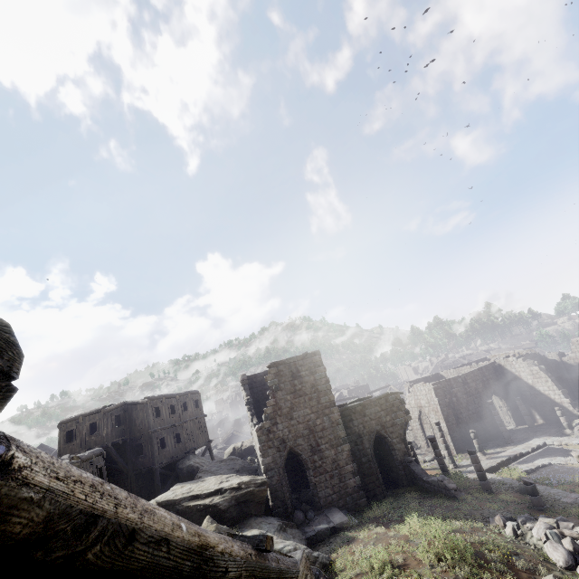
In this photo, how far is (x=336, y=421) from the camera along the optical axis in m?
20.6

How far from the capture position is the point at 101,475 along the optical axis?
1886 cm

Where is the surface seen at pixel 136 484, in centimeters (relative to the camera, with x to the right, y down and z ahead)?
(-1299, 1652, 2453)

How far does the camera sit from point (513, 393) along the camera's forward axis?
108 ft

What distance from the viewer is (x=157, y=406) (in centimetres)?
2725

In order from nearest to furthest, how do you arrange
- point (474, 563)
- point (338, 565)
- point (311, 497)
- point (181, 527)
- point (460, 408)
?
1. point (181, 527)
2. point (474, 563)
3. point (338, 565)
4. point (311, 497)
5. point (460, 408)

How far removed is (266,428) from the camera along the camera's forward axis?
64.2 ft

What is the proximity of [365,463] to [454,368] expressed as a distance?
30.3 m

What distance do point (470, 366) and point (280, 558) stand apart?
139 ft

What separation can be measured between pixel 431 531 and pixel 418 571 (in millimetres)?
3475

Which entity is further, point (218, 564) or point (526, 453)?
point (526, 453)

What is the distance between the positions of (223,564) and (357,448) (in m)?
21.9

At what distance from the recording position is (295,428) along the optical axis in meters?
19.9

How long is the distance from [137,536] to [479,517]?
19756mm

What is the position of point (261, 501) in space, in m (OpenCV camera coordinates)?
(-1.60, 12.30, 16.78)

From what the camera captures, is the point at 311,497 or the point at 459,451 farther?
the point at 459,451

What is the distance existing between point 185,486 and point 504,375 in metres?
35.2

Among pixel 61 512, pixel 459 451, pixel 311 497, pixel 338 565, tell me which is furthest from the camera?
pixel 459 451

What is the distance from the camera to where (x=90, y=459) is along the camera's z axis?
57.8 ft

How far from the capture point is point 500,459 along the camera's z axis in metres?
24.0

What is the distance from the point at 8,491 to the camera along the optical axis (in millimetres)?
1032

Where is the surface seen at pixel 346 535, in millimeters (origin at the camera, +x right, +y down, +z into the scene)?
(2985, 12965, 15281)

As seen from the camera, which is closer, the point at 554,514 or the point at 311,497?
the point at 554,514
